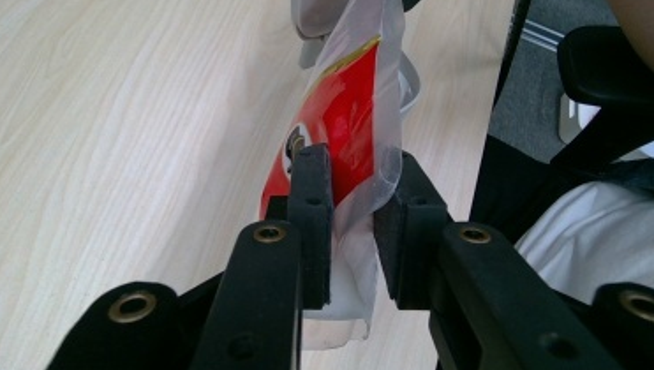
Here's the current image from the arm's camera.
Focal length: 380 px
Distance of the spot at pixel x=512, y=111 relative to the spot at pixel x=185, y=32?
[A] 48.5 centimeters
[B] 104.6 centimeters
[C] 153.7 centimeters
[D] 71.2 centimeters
[B]
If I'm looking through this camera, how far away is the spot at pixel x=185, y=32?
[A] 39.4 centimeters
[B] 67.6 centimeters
[A]
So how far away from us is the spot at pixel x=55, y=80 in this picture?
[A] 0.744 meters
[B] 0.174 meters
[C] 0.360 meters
[C]
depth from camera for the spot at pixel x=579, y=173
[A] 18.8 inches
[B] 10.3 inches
[A]
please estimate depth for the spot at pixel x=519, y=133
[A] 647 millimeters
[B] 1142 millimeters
[B]
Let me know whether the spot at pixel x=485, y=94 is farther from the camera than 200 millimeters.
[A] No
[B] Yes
[B]
